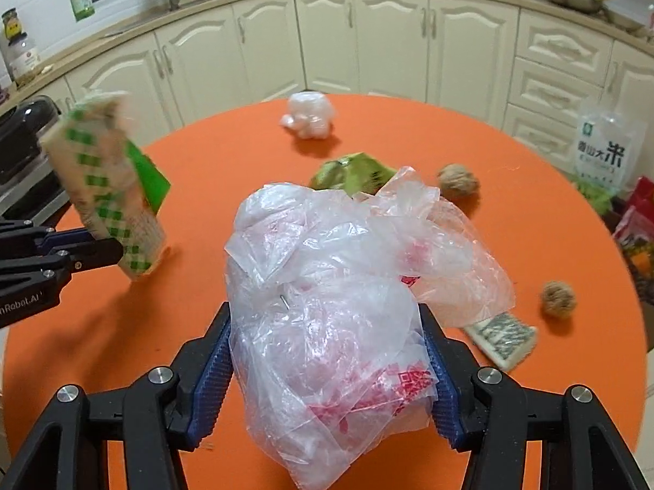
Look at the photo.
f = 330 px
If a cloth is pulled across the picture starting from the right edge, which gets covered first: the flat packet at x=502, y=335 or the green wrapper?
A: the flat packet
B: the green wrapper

A

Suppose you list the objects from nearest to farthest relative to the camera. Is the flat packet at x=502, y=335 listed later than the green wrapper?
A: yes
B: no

B

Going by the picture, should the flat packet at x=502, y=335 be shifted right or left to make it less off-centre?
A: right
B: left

B

